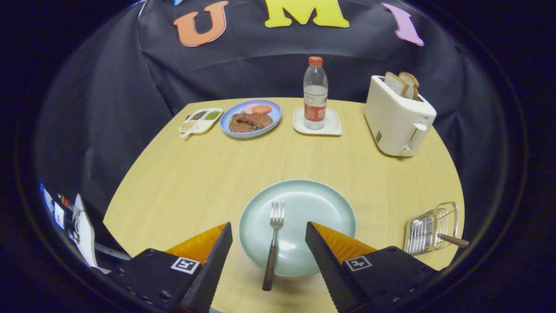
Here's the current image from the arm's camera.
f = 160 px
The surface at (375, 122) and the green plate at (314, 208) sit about 31.1 cm from each other.
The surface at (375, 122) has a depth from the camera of 36.8 cm.
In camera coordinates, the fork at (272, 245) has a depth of 21.3 cm.
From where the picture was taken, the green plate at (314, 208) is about 27.0 cm away.
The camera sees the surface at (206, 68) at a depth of 59.3 cm.
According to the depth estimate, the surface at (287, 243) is 22.9 cm from the camera.
